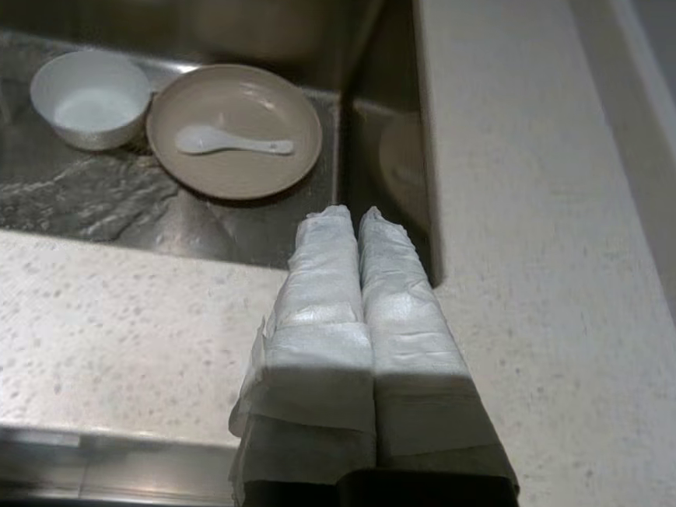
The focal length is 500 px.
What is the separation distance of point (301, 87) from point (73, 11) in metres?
0.270

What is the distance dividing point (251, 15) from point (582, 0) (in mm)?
333

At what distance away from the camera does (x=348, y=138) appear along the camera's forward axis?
1.793ft

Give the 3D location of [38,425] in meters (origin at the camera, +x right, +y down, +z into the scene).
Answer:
(-0.122, 0.070, 0.194)

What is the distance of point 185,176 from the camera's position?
1.623 ft

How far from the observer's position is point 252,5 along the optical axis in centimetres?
54.5

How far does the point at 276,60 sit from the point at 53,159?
0.907 ft

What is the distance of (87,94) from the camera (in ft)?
1.714

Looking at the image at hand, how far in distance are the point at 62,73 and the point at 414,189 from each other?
0.414m

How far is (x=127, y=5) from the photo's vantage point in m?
0.537

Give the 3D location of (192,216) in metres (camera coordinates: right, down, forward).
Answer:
(-0.144, -0.036, 0.486)

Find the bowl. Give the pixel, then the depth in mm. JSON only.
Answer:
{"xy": [91, 98], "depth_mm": 522}

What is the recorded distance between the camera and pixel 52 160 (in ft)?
1.579

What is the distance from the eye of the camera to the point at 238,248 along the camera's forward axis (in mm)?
476

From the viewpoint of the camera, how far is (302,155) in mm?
541
